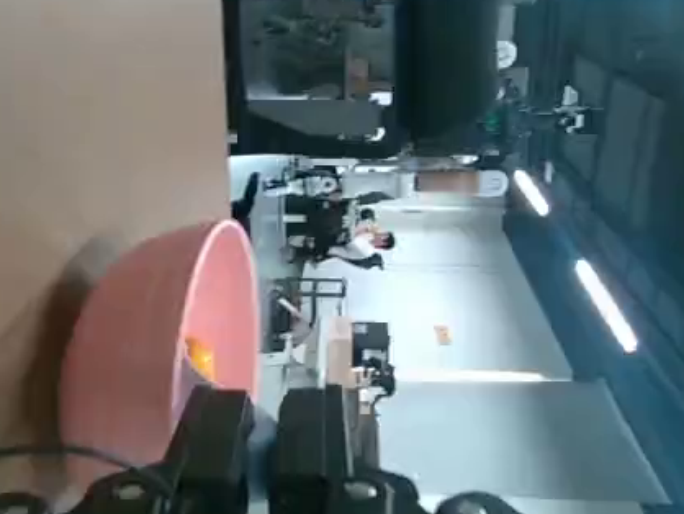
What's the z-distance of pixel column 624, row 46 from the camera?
6185 mm
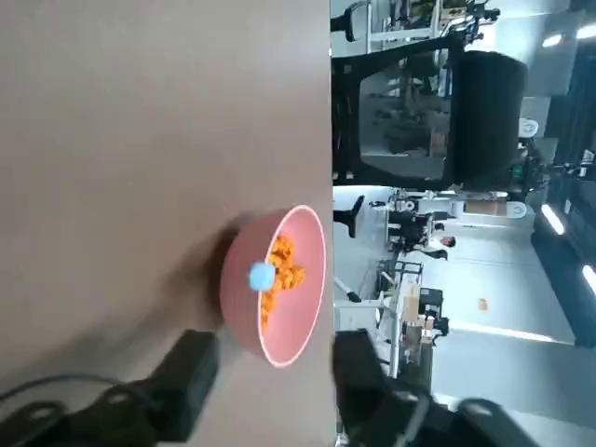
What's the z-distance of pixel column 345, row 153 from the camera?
1339 mm
